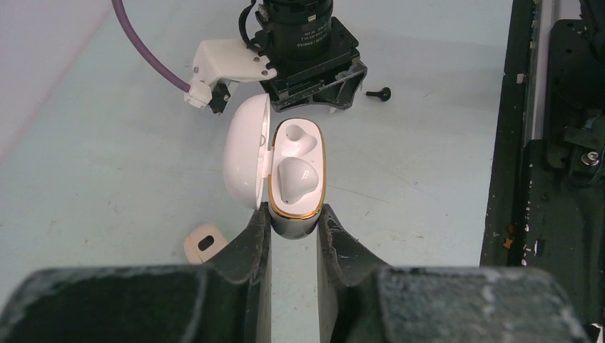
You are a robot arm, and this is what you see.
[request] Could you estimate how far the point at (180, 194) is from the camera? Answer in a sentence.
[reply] The camera sees the point at (180, 194) at a depth of 396 mm.
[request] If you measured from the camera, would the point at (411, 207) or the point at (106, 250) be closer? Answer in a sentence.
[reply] The point at (411, 207) and the point at (106, 250) differ in depth, and the closer of them is the point at (411, 207).
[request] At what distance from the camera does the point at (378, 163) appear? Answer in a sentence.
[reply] The distance between the lens and the point at (378, 163) is 353 mm.
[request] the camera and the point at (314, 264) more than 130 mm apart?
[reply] Yes.
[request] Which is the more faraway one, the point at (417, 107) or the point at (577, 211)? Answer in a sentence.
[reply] Of the point at (417, 107) and the point at (577, 211), the one sitting further away is the point at (417, 107).
